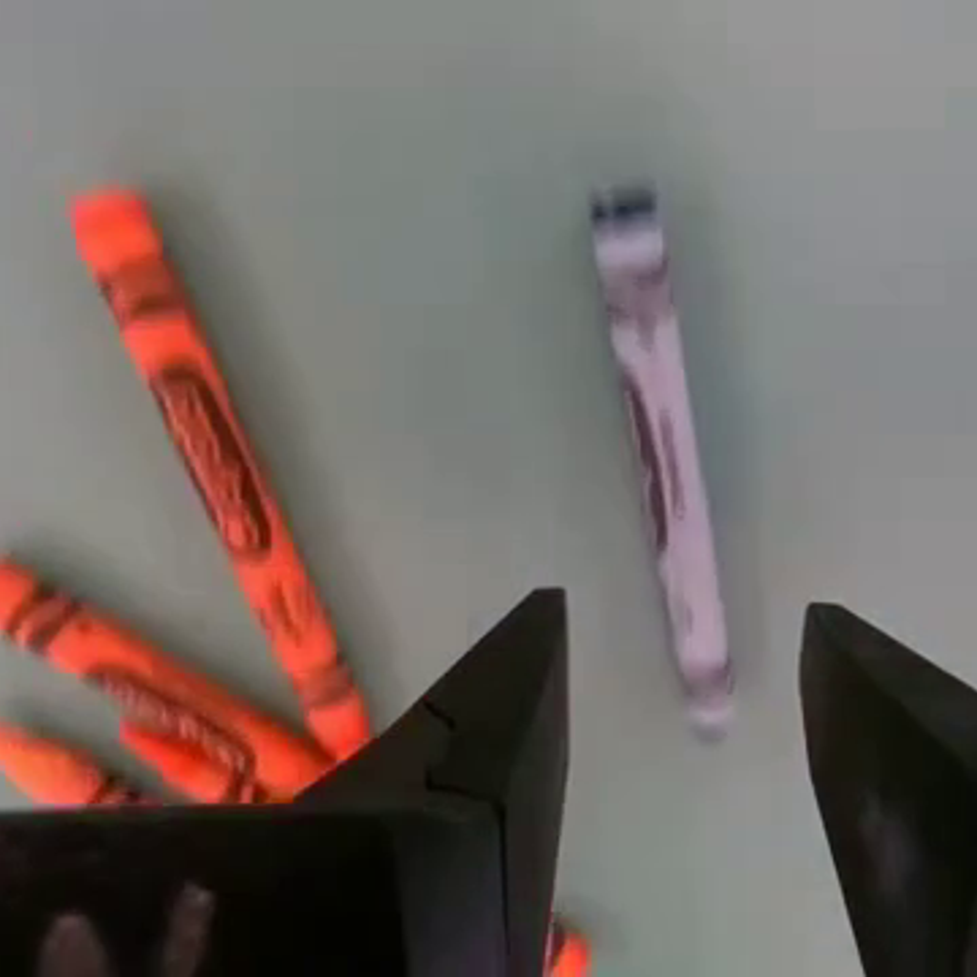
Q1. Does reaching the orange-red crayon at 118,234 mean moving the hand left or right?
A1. left

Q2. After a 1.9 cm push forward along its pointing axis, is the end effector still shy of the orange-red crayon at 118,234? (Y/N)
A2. N.

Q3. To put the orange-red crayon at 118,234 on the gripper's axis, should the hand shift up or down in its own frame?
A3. Up.

